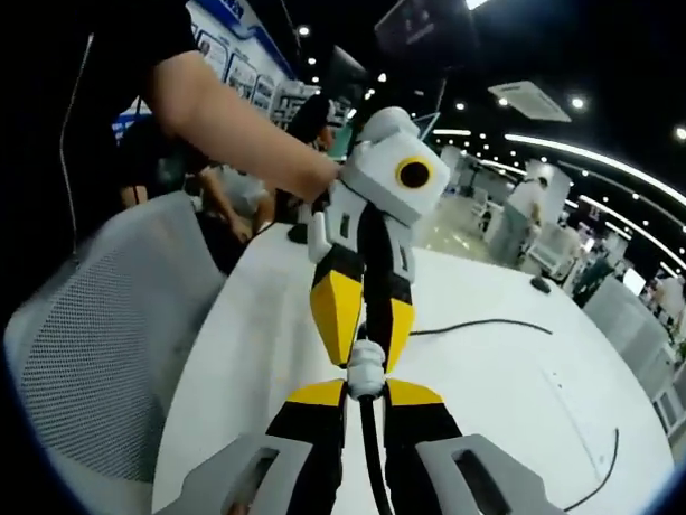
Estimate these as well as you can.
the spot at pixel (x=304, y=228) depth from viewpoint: 0.577 m
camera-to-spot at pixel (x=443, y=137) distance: 5.054 m
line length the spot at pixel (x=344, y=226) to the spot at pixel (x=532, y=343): 0.505 m
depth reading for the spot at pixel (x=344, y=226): 0.164 m
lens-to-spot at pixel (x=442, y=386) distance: 0.262 m
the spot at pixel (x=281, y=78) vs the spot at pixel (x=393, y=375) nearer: The spot at pixel (x=393, y=375)
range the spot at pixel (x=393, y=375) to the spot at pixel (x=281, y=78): 4.131 m
